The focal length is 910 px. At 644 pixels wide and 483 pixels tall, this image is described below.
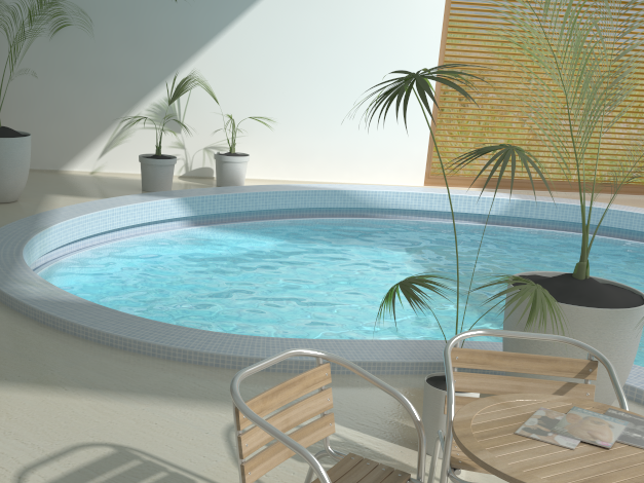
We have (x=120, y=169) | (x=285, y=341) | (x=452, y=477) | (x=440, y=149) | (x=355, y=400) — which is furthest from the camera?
(x=440, y=149)

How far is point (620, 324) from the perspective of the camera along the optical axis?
4329mm

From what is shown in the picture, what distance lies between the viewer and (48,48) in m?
10.2

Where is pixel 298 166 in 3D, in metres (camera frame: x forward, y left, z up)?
(11.05, 0.29, 0.90)

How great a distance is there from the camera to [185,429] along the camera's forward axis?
4.09m

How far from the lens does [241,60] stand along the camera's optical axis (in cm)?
1063

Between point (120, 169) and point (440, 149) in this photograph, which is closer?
point (120, 169)

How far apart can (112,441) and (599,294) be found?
93.0 inches

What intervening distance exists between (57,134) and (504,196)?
5225 millimetres

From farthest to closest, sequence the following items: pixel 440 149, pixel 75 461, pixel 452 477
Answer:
pixel 440 149 → pixel 75 461 → pixel 452 477

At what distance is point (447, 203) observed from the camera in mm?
10669

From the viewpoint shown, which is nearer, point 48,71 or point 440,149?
point 48,71

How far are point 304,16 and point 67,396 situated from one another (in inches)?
285

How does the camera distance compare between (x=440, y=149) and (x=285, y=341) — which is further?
(x=440, y=149)

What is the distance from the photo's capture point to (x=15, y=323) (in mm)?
5277

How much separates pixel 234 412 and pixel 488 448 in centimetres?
76

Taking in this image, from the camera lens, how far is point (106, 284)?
7125 millimetres

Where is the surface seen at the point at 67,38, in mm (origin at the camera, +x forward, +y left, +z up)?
(10187, 2870, 2288)

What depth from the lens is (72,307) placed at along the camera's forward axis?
17.7 feet

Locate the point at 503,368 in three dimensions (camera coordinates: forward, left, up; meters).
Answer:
(3.47, -0.68, -0.48)

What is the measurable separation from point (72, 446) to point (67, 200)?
5464mm

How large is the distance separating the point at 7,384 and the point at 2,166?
445cm

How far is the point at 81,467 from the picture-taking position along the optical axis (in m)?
3.64
